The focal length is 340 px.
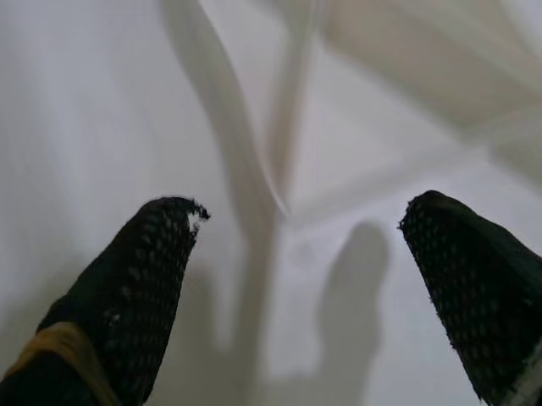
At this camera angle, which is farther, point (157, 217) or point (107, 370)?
point (157, 217)

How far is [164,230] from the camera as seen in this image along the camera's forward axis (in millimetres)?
80

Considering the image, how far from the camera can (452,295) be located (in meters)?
0.078

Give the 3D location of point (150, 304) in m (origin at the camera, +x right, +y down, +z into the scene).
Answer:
(-0.025, 0.021, 0.069)

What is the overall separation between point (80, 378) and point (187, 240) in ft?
0.142

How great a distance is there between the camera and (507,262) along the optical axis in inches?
2.47

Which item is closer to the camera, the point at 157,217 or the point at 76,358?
the point at 76,358

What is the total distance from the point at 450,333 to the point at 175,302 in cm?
6.5

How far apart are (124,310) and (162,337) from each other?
16 millimetres

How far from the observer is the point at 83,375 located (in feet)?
0.174

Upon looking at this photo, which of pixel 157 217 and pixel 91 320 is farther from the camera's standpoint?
pixel 157 217

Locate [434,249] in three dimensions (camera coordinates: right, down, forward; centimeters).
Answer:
(4.0, 1.2, 8.6)

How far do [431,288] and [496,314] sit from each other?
0.085ft

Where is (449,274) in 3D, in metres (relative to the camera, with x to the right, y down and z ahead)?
(0.040, 0.017, 0.079)

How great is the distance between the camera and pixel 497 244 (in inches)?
2.64

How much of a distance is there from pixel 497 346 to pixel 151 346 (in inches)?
2.61

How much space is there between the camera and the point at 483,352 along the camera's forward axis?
0.069 m

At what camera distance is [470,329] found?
0.072 m

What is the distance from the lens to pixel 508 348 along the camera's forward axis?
0.062 m

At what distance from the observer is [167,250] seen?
7.9 centimetres
